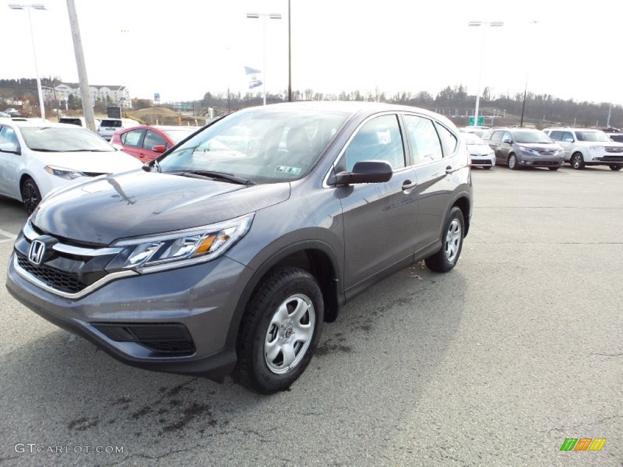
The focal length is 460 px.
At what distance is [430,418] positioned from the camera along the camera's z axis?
266 cm

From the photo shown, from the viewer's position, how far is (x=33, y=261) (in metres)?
2.61

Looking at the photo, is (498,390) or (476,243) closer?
(498,390)

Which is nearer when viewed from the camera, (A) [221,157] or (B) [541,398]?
(B) [541,398]

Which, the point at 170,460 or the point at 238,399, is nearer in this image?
the point at 170,460

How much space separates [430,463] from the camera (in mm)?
2316

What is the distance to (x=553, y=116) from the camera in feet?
219

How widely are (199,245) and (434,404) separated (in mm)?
1702

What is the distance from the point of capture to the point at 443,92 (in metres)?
59.2

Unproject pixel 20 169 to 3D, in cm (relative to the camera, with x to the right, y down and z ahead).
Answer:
(-456, -100, 720)

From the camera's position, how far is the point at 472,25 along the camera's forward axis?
36.4 meters

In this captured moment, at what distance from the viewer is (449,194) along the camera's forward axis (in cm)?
468

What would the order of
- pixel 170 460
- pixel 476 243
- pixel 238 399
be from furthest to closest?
pixel 476 243 → pixel 238 399 → pixel 170 460

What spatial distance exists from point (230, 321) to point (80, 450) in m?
0.98

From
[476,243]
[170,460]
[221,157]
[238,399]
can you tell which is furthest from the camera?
[476,243]

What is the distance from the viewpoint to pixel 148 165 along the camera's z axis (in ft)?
12.4

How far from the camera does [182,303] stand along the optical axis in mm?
2266

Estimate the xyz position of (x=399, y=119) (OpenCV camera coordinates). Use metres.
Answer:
(0.78, -1.01, 4.09)

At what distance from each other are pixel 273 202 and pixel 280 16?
2994 centimetres

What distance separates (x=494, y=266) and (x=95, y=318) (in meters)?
4.65

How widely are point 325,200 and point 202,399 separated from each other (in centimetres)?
145

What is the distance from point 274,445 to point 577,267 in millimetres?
4752

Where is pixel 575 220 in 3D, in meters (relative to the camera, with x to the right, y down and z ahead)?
(4.93, -0.24, 8.59)
